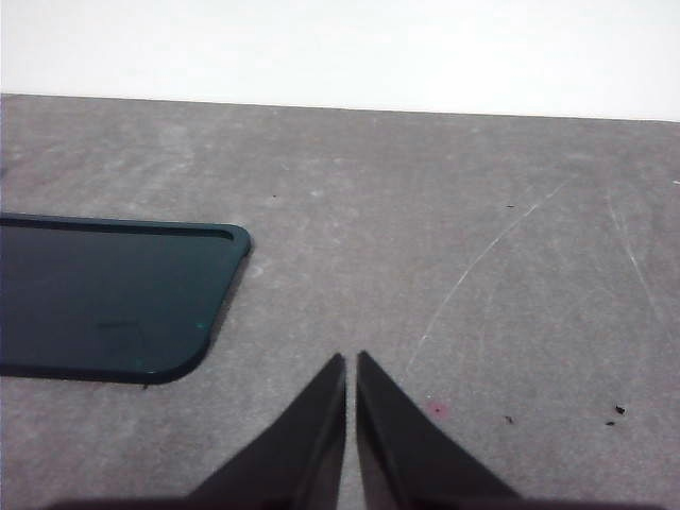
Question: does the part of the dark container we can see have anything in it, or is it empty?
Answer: the part that's in view looks empty.

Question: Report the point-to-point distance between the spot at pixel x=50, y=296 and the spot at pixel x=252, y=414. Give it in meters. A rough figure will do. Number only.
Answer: 0.17

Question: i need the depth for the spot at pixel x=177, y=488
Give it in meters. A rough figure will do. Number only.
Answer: 0.21

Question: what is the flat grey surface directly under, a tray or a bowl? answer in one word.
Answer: tray

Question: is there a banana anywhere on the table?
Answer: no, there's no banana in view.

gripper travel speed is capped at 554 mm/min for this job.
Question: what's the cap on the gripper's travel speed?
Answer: it's capped at 554 mm/min.

